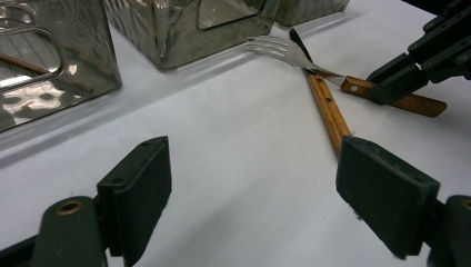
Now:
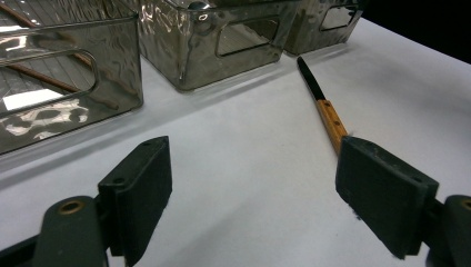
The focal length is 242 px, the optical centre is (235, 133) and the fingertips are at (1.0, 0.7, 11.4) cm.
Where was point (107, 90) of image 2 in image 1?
[78, 71]
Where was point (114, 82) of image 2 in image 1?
[87, 62]
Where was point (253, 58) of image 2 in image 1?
[241, 31]
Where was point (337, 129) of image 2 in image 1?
[329, 106]
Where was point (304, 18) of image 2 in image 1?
out of view
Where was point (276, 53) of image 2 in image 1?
[266, 26]
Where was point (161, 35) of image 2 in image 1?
[136, 8]
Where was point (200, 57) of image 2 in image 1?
[181, 32]
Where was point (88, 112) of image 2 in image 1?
[60, 97]
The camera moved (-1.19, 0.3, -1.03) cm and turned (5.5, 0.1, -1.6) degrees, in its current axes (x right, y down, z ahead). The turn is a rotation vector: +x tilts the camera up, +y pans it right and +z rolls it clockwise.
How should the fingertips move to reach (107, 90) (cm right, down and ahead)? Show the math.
In image 1: (78, 71)
Lens distortion: small
Without the rotation = (78, 71) rotated by (-5.5, -0.1, 1.6) degrees = (82, 91)
Disparity in x = 82 - 107 = -25 px
Pixels from centre = 82 - 235 = -153 px
Depth = (focal length × move right - pixels from centre × move ahead) / disparity = (242 × (-1.19) - (-153) × (-1.03)) / (-25) = (-287.98 - 157.59) / (-25) = -445.57 / (-25) = 17.8 cm
Right of the camera = (x - centre x) × depth / focal length = (107 - 235) × 17.8 / 242 = -9.4 cm
Down from the camera = (y - centre y) × depth / focal length = (90 - 133) × 17.8 / 242 = -3.2 cm
Offset = (right, down, depth) - fingertips = (-9.4, -3.2, 17.8) - (1.0, 0.7, 11.4) = (-10.4, -3.9, 6.4) cm
Would closing now pinch that exact spot? no
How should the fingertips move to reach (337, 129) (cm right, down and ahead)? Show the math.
In image 1: (329, 106)
Lens distortion: small
Without the rotation = (329, 106) rotated by (-5.5, -0.1, 1.6) degrees = (328, 132)
Disparity in x = 328 - 337 = -9 px, too small to triangulate
Depth by eye ≈ 21.8 cm
Right of the camera = (x - centre x) × depth / focal length = (337 - 235) × 21.8 / 242 = 9.2 cm
Down from the camera = (y - centre y) × depth / focal length = (129 - 133) × 21.8 / 242 = -0.4 cm
Offset = (right, down, depth) - fingertips = (9.2, -0.4, 21.8) - (1.0, 0.7, 11.4) = (8.2, -1.1, 10.4) cm
Would closing now pinch that exact spot? no
